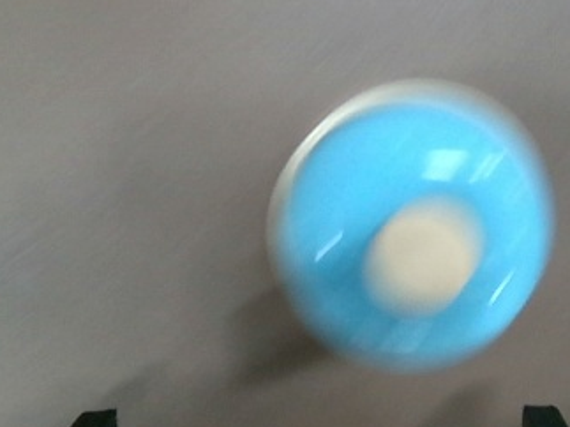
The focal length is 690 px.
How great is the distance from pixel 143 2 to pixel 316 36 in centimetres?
4.2

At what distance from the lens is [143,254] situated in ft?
0.59

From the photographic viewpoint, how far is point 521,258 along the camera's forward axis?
0.13 metres

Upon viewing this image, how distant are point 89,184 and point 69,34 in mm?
37

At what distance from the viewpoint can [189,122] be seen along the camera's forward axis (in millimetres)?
171

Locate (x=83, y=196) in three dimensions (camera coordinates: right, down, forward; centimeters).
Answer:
(-5.0, -0.4, 17.9)

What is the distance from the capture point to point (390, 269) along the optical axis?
0.13m

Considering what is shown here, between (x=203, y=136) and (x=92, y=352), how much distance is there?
0.212 feet

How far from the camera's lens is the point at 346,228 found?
0.433 ft

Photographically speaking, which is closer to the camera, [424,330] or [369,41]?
[424,330]

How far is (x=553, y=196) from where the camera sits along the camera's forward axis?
0.534 ft

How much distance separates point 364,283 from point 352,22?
2.60 inches

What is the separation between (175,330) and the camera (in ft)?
0.60

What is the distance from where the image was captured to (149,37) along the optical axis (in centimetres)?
16.8

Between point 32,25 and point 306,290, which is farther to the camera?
point 32,25

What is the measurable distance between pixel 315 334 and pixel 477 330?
0.05 metres

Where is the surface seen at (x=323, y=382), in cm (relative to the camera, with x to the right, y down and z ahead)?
(1.1, 4.4, 18.0)

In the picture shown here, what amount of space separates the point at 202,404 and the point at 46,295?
0.161ft

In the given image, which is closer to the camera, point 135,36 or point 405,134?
point 405,134

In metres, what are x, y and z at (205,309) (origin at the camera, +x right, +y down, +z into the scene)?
(-0.020, 0.024, 0.181)

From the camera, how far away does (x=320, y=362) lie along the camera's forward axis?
0.589 feet
